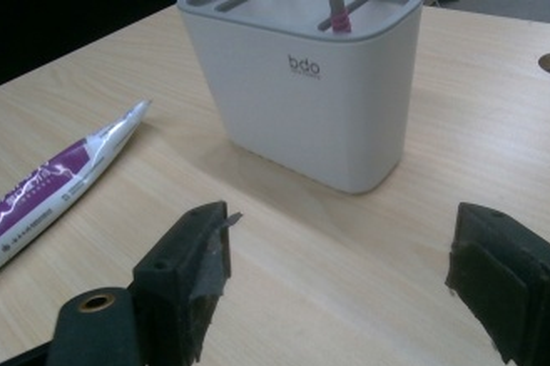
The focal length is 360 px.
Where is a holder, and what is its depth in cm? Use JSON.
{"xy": [303, 92], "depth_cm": 20.7}
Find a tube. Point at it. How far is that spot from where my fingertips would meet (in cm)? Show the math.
Where the fingertips would meet: at (335, 221), depth ≈ 11.2 cm
Tube: at (37, 196), depth ≈ 26.0 cm
Forward = object depth - fingertip depth = 26.0 - 11.2 = 14.8 cm
Right of the fingertips ≈ -20.3 cm
Down from the fingertips ≈ -0.9 cm
Total distance = √(forward² + right² + down²) = √(14.8² + (-20.3)² + (-0.9)²) = 25.1 cm
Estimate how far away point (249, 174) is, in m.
0.282
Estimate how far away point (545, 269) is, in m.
0.067
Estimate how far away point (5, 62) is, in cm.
65.5
